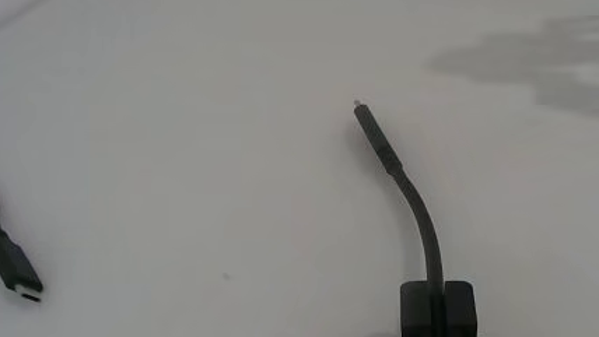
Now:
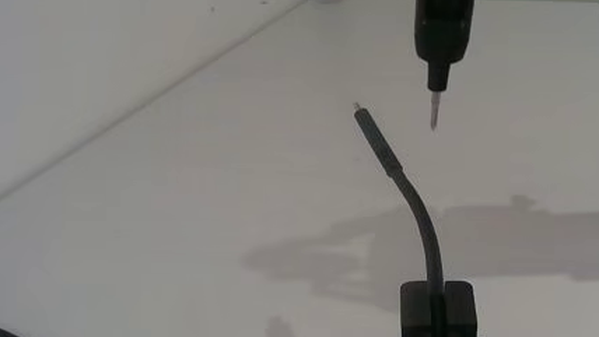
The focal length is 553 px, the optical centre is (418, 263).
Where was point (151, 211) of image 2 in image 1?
[216, 28]
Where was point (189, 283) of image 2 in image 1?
[275, 113]
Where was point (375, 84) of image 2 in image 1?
out of view
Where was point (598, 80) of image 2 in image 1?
out of view
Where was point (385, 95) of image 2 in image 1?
out of view
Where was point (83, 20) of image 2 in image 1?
out of view
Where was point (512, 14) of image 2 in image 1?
out of view
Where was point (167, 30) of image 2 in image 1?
out of view
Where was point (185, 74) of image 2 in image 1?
out of view
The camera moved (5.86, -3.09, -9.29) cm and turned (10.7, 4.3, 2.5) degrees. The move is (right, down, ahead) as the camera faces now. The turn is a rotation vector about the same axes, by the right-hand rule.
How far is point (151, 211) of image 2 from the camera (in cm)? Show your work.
Same point in image 1: (216, 28)
Lens distortion: small
Corrected for the turn = (216, 28) rotated by (-10.7, -4.3, -2.5) degrees = (173, 146)
Parallax in y = 146 − 211 = -65 px
Pixels from centre = 146 − 263 = -117 px
Depth = (focal length × move down − pixels from centre × move ahead) ÷ parallax = (553 × (-3.09) − (-117) × (-9.29)) ÷ (-65) = (-1708.77 − 1086.93) ÷ (-65) = -2795.7 ÷ (-65) = 43.0 cm
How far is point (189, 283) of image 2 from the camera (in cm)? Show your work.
Same point in image 1: (275, 113)
Lens distortion: small
Corrected for the turn = (275, 113) rotated by (-10.7, -4.3, -2.5) degrees = (231, 225)
Parallax in y = 225 − 283 = -58 px
Pixels from centre = 225 − 263 = -38 px
Depth = (focal length × move down − pixels from centre × move ahead) ÷ parallax = (553 × (-3.09) − (-38) × (-9.29)) ÷ (-58) = (-1708.77 − 353.02) ÷ (-58) = -2061.79 ÷ (-58) = 35.5 cm
